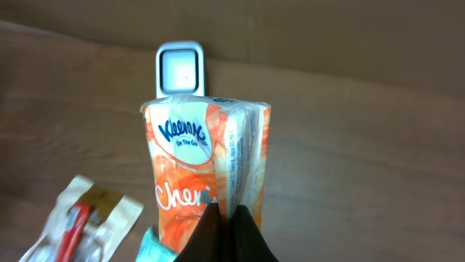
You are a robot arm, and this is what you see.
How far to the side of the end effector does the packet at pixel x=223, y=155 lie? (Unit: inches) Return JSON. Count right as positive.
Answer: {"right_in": -0.1}
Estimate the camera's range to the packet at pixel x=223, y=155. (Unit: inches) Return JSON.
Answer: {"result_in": 3.3}
